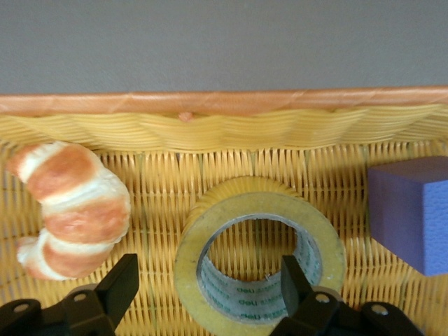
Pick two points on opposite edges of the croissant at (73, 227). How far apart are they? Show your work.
True size ≈ 9.2 cm
Edge pixels: (63, 142), (79, 277)
Apparent size = √((79 − 63)² + (277 − 142)²) = 136 px
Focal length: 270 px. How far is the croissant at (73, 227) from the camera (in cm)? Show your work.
Distance = focal length × true size / apparent size = 270 × 9.2 / 136 = 18.3 cm
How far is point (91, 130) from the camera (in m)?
0.173
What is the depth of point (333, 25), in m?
0.203
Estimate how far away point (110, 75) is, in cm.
20.3
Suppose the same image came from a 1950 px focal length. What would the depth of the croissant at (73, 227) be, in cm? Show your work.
Distance = focal length × true size / apparent size = 1950 × 9.2 / 136 = 131.9 cm
